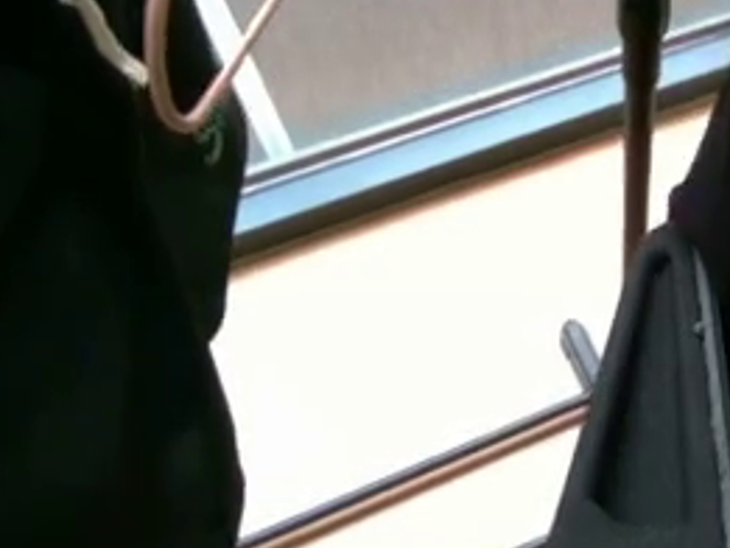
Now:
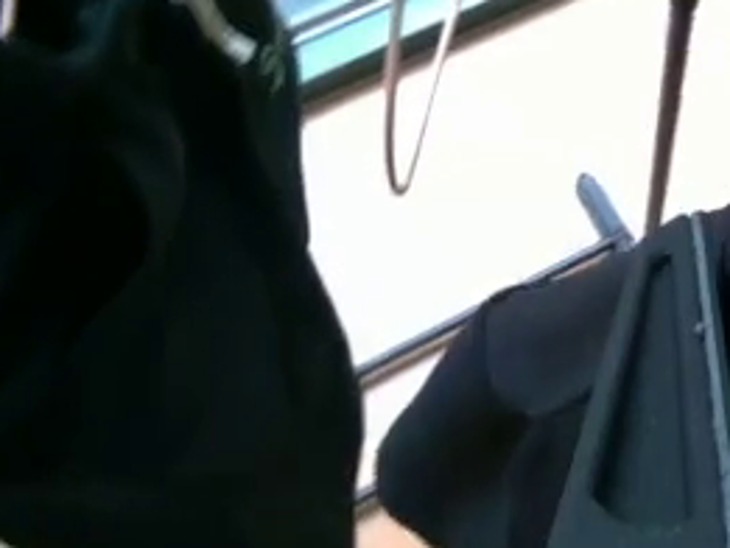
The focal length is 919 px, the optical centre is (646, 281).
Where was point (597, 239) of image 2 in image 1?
[579, 390]
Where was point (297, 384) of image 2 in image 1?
[155, 467]
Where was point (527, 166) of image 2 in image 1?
[512, 314]
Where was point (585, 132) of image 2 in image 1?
[576, 284]
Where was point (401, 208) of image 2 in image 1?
[375, 350]
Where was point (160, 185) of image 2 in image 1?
out of view
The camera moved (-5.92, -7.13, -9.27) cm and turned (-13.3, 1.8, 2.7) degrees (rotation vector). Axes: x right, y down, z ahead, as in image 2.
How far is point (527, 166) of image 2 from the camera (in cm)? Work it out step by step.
Same point in image 1: (512, 314)
Lens distortion: small
With the camera's turn undone = (512, 314) rotated by (13.3, -1.8, -2.7) degrees = (476, 105)
Shift in y = 105 − 166 = -61 px
Pixels from centre = 105 − 281 = -176 px
Depth = (focal length × move down − pixels from centre × move ahead) / shift = (919 × (-7.13) − (-176) × (-9.27)) / (-61) = (-6552.47 − 1631.52) / (-61) = -8183.99 / (-61) = 134.2 cm
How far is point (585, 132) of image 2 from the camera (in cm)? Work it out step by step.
Same point in image 1: (576, 284)
Lens distortion: small
With the camera's turn undone = (576, 284) rotated by (13.3, -1.8, -2.7) degrees = (540, 71)
Shift in y = 71 − 132 = -61 px
Pixels from centre = 71 − 281 = -210 px
Depth = (focal length × move down − pixels from centre × move ahead) / shift = (919 × (-7.13) − (-210) × (-9.27)) / (-61) = (-6552.47 − 1946.7) / (-61) = -8499.17 / (-61) = 139.3 cm
